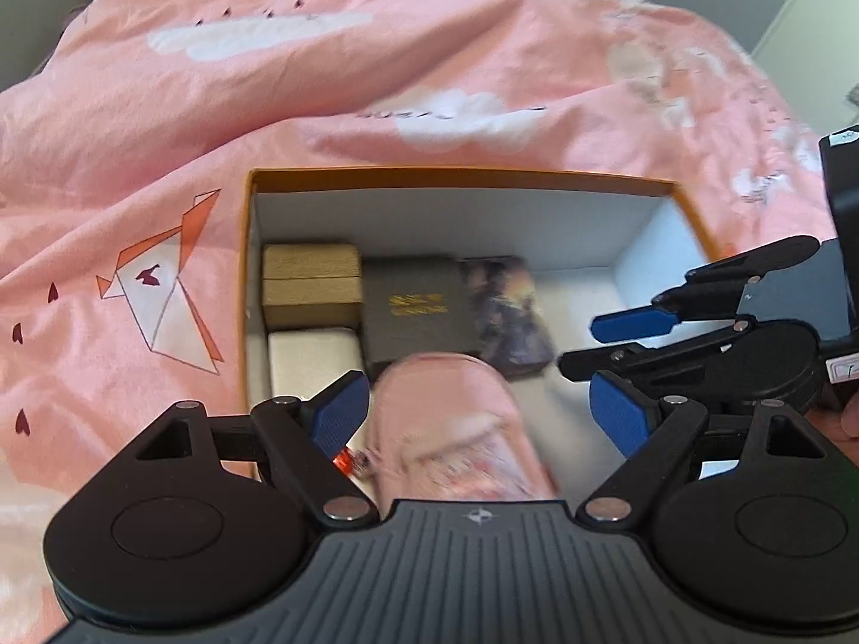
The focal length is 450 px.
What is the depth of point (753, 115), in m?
0.788
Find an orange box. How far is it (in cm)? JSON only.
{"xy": [453, 175], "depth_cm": 24.7}
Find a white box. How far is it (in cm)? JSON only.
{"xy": [311, 361], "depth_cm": 24.4}
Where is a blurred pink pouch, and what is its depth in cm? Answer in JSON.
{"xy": [459, 435], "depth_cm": 21.6}
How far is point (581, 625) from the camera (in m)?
0.037
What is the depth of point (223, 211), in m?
0.278
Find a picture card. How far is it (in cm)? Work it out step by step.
Pixel: (507, 315)
Edges: (498, 257), (522, 378)
Apparent span = sqrt((522 - 498)^2 + (378 - 257)^2) = 123 px
Physical span: about 9.2 cm
Distance = focal length * physical span / apparent span = 450 * 9.2 / 123 = 33.7 cm
